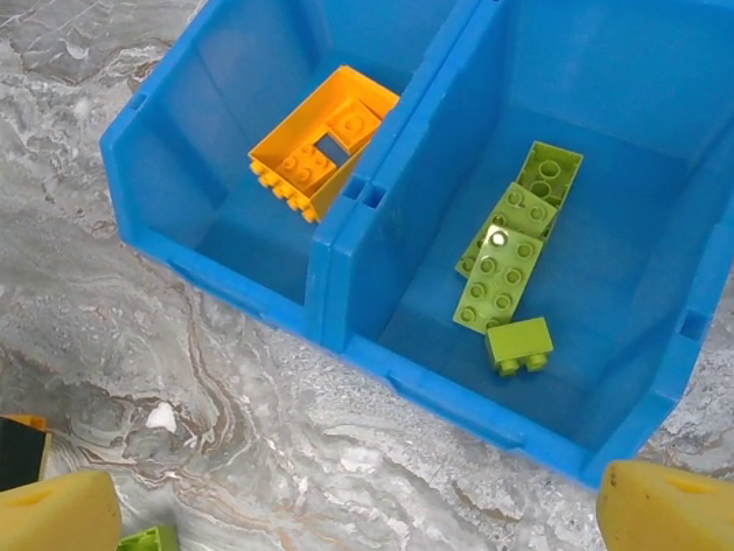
How far is the surface at (120,130) from me, looking through this camera? Round it. Tell me briefly.
29 centimetres from the camera.
Depth reading at the surface at (350,484)? Round it. Tell me briefly.
31 centimetres, roughly.
I want to know how far the surface at (520,33) is from the surface at (120,130). Round it. Tell me briefly.
About 24 centimetres apart.
From where this photo was taken, how far away is the surface at (520,33)? Round it. Tell me briefly.
I'd say 33 centimetres.
Is the surface at (521,74) less than 19 centimetres from the camera?
No.
